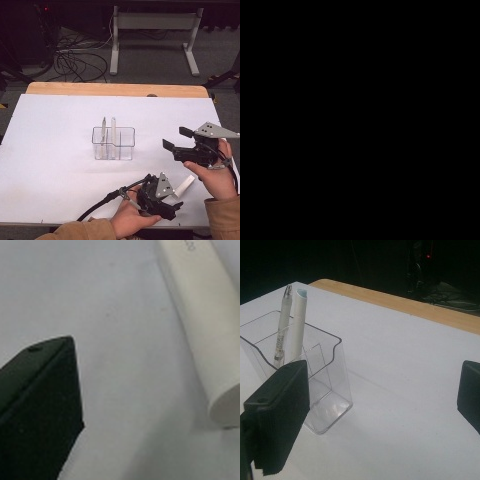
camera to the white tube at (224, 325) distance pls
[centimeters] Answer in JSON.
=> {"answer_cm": 11}
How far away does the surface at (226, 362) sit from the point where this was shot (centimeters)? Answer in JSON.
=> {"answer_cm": 11}
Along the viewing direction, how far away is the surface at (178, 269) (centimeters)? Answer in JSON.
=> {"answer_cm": 14}
